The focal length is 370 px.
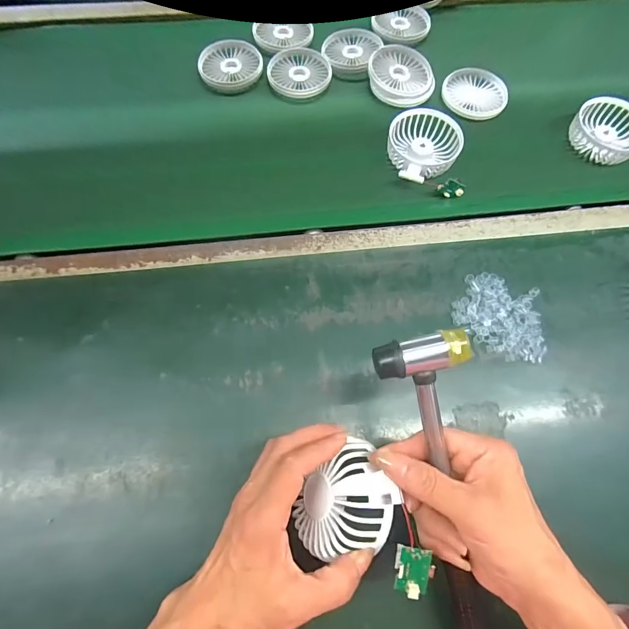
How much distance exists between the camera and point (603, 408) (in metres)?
0.366

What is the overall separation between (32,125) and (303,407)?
20.11 inches

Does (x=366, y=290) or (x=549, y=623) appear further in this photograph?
(x=366, y=290)

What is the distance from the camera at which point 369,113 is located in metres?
0.496

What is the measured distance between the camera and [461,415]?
0.358 metres

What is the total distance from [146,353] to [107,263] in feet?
0.380

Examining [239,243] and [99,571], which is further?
[239,243]

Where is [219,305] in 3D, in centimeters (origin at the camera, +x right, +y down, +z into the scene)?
(-9.8, -0.9, 38.7)

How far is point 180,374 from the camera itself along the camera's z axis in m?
0.363

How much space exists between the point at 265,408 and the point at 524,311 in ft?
0.928

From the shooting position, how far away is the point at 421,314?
394mm

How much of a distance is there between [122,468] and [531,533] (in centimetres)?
31.7

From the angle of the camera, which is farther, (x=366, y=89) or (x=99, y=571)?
(x=366, y=89)

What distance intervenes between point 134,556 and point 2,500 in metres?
0.123

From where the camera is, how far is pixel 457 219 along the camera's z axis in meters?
0.445

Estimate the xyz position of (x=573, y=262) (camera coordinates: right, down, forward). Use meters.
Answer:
(0.288, -0.057, 0.417)

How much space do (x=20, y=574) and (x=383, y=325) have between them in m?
0.373

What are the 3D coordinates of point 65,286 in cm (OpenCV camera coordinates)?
(-25.7, -2.9, 38.7)

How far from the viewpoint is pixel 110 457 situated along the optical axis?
13.13 inches

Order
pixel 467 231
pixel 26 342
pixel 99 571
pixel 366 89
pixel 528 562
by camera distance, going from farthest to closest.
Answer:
pixel 366 89 → pixel 467 231 → pixel 26 342 → pixel 99 571 → pixel 528 562

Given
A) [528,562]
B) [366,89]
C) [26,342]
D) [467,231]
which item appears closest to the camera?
[528,562]

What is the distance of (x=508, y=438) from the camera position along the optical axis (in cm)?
35.4

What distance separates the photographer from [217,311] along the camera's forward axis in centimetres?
38.5
